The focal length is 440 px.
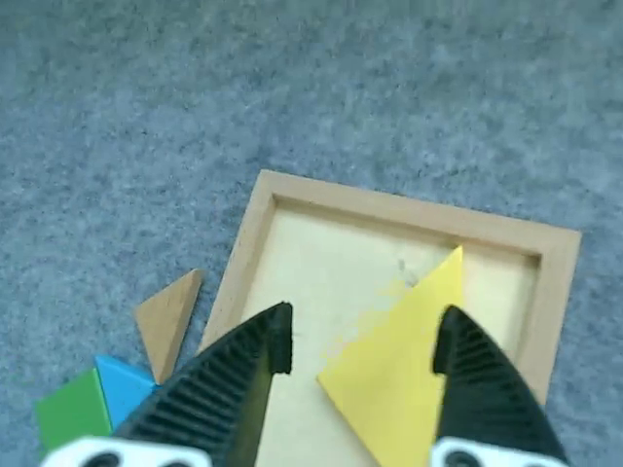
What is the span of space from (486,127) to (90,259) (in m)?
0.185

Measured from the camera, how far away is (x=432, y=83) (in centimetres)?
17.5

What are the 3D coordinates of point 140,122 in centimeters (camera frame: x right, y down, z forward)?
(-9.1, -5.6, 22.1)

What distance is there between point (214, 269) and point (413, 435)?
101 mm

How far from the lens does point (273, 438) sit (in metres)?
0.159

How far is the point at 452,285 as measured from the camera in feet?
0.488

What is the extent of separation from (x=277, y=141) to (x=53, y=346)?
0.140m

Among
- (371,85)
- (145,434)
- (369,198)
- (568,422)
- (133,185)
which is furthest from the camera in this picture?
(133,185)

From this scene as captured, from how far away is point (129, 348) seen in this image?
0.624 feet

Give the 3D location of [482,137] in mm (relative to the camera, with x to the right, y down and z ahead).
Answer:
(59, -36, 164)

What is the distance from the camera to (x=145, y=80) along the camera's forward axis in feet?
0.746

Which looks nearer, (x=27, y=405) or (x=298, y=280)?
(x=298, y=280)

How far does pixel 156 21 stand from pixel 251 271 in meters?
0.155

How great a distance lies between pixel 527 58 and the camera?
0.543 feet

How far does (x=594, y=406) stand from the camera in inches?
5.21

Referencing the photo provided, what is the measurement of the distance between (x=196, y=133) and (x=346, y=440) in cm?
14.8

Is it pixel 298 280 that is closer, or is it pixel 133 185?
pixel 298 280

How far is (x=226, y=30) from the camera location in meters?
0.218

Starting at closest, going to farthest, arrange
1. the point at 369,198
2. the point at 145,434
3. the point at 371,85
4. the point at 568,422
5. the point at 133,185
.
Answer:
the point at 145,434, the point at 568,422, the point at 369,198, the point at 371,85, the point at 133,185

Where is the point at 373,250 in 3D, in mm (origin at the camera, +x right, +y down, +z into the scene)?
(19, 6, 164)

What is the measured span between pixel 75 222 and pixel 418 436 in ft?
0.608

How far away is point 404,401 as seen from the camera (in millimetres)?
143

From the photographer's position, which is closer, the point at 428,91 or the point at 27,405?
the point at 428,91
